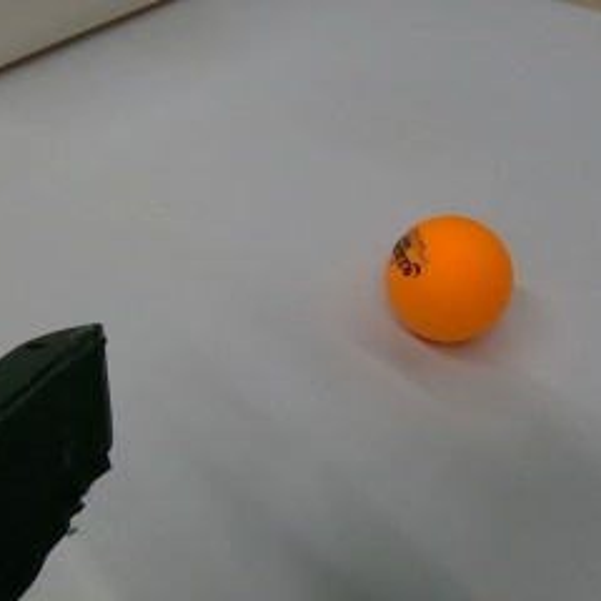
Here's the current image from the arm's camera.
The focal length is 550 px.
[INFO] the ball depth: 15.7 cm
[INFO] the ball width across: 3.8 cm
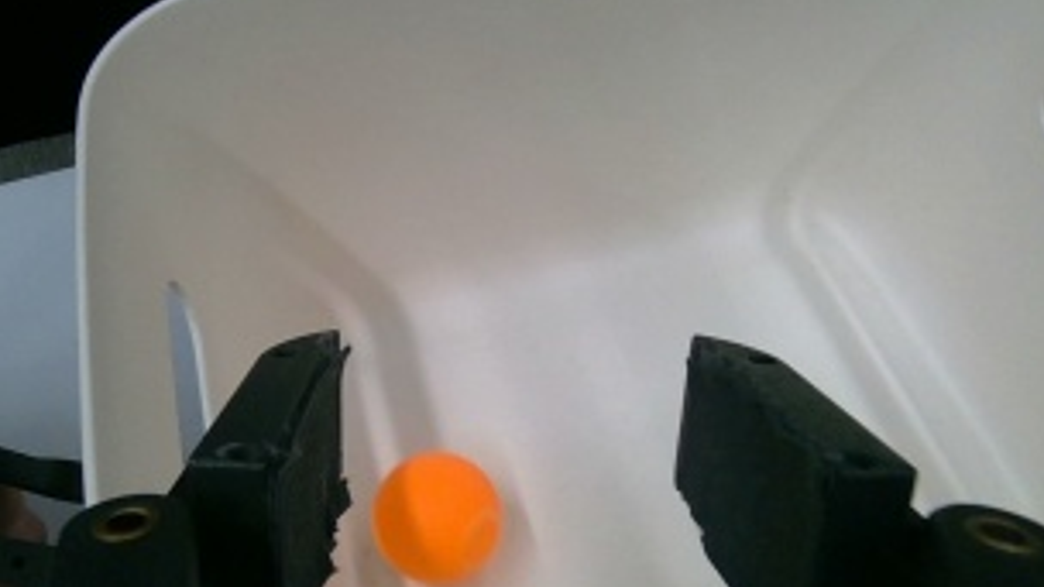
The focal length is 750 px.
[INFO] the small orange ball depth: 23.4 cm
[INFO] the small orange ball width across: 4.1 cm
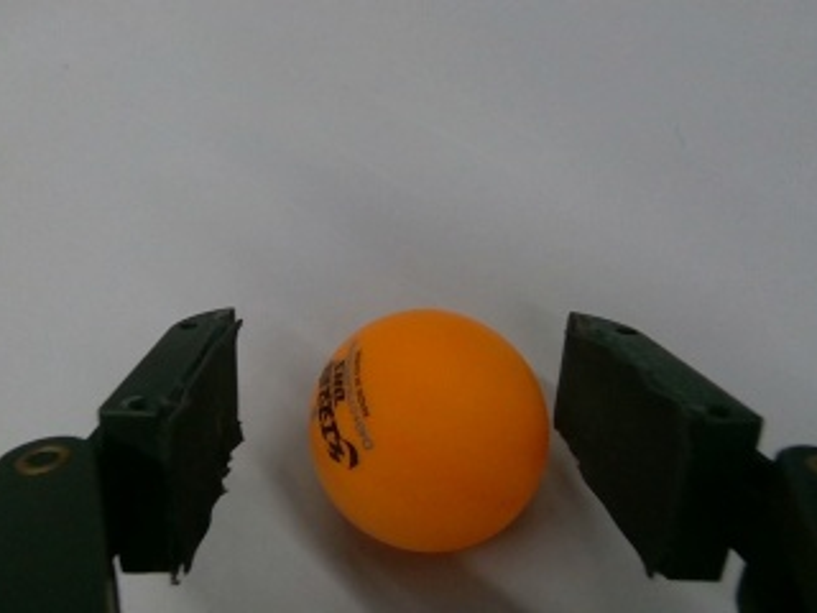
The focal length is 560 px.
[INFO] the orange ping-pong ball depth: 7.9 cm
[INFO] the orange ping-pong ball width across: 3.7 cm
